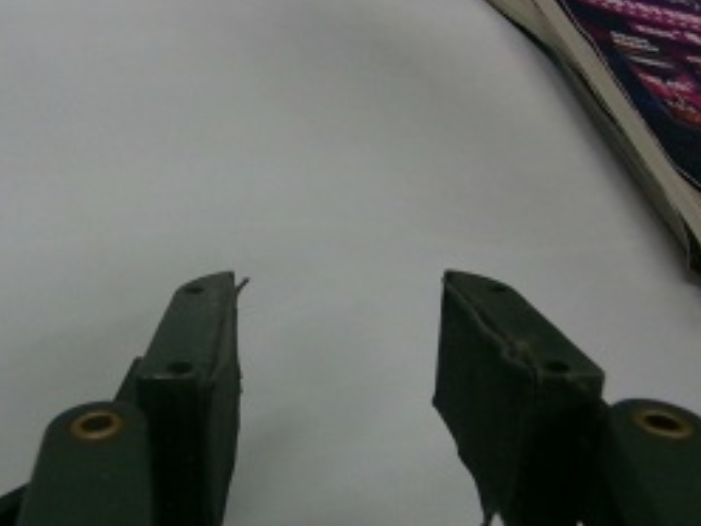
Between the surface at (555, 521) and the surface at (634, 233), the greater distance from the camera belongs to the surface at (634, 233).
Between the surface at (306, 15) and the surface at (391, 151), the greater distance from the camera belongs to the surface at (306, 15).
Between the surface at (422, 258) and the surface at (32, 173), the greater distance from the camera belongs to the surface at (422, 258).
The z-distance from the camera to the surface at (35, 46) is 19 cm.
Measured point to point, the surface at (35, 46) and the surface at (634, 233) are 22 cm apart.
